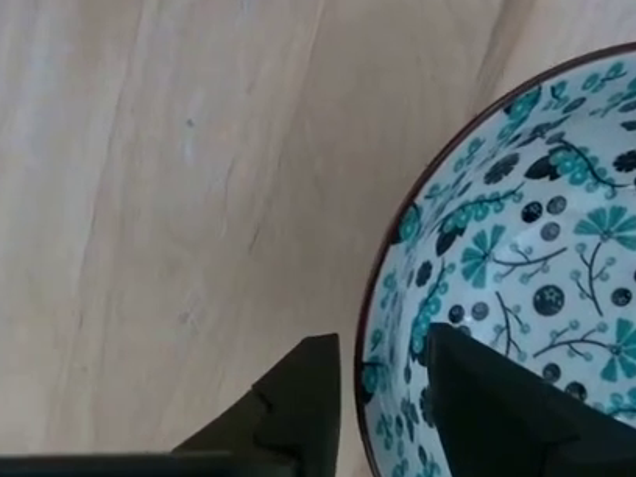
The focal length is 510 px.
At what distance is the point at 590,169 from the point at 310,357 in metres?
0.092

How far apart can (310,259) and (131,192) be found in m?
0.055

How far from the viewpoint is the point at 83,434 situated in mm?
155

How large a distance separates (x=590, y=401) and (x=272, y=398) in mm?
114

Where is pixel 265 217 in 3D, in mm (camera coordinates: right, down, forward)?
(-15, -6, 151)

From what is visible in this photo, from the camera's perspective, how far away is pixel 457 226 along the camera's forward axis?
0.431ft

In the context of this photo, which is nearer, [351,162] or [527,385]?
[527,385]

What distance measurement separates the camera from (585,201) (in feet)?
0.444

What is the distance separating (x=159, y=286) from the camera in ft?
0.494

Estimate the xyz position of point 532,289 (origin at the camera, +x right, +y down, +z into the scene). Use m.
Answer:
(0.061, 0.014, 0.141)

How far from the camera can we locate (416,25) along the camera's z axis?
145 millimetres

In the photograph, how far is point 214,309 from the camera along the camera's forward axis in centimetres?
15.2

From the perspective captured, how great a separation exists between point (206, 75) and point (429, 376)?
0.101m

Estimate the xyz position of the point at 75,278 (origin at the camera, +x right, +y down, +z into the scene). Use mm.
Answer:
(-71, 12, 149)

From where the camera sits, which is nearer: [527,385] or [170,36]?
[527,385]

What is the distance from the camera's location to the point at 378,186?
0.150 metres

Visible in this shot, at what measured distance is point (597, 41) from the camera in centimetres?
14.7

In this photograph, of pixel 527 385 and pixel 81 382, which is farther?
pixel 81 382

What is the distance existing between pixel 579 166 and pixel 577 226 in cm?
1.9

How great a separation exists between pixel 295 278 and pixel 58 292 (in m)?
0.070

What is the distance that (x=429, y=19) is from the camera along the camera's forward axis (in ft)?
0.475
